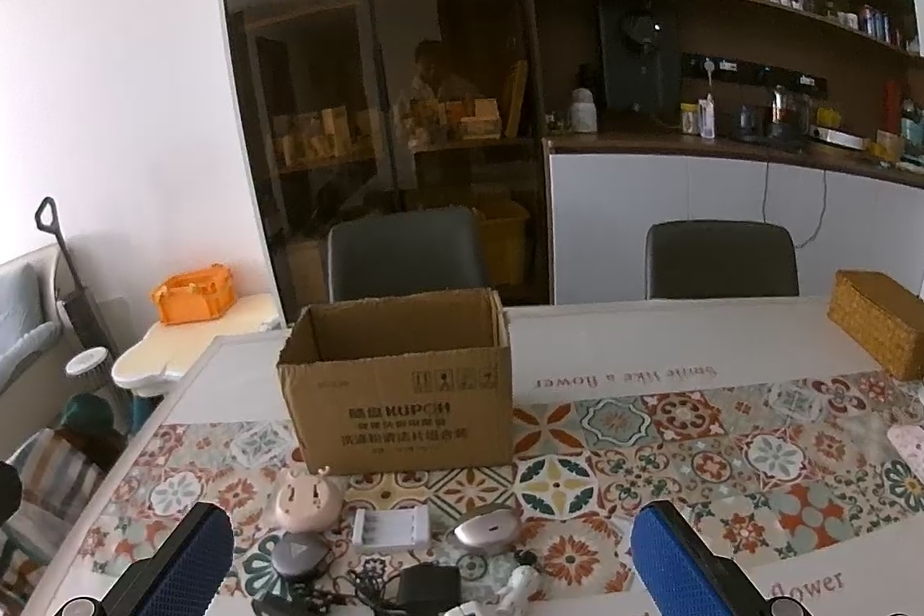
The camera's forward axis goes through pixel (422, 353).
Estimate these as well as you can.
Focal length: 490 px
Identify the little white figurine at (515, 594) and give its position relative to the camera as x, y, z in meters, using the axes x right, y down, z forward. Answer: [0.068, 0.186, 0.371]
